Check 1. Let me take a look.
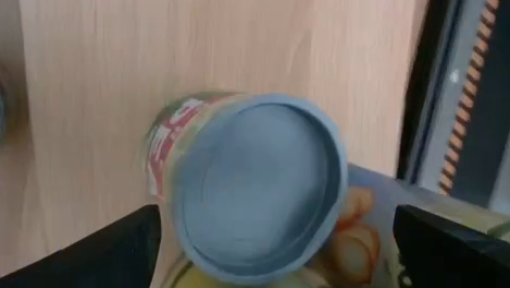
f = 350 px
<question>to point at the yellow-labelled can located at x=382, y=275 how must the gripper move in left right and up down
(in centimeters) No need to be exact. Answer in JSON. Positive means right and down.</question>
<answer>{"right_cm": 4, "down_cm": 4}</answer>
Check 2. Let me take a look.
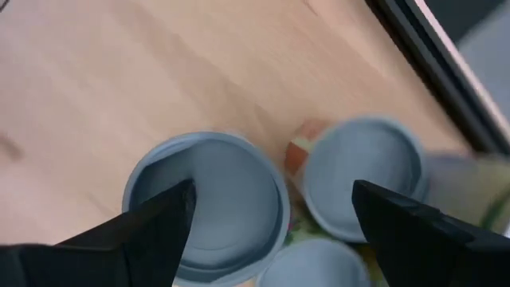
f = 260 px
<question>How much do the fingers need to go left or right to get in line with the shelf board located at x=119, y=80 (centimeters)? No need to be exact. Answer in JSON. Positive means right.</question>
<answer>{"right_cm": -10}</answer>
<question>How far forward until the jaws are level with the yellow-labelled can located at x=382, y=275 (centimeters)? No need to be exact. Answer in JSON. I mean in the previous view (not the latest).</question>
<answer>{"result_cm": 2}</answer>
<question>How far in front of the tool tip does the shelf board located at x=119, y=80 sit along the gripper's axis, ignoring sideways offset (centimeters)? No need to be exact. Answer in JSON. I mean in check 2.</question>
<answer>{"result_cm": 8}</answer>
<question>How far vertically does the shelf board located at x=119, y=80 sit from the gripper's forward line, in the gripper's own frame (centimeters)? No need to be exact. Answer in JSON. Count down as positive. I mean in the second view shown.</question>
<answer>{"down_cm": -4}</answer>
